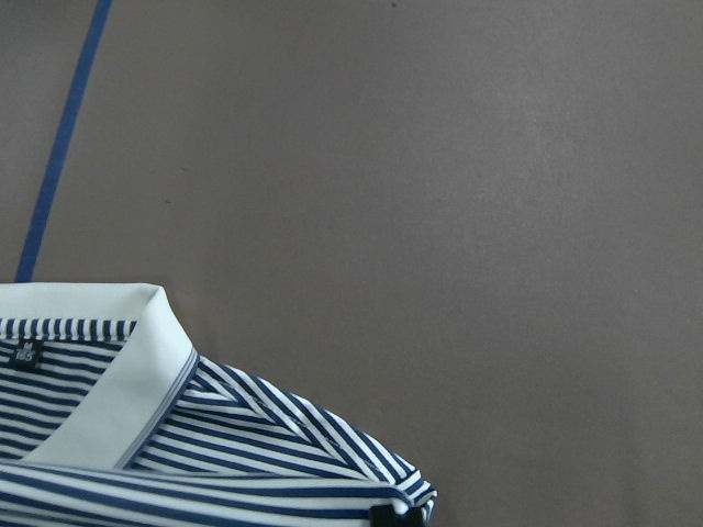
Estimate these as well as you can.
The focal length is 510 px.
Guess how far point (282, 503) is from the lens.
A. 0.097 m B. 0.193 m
B
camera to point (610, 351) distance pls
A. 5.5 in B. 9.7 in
B
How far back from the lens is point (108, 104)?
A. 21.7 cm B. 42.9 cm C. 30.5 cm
C
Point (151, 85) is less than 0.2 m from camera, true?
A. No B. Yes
A
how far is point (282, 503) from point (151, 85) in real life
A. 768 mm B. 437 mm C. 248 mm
C
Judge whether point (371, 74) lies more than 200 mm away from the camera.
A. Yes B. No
A
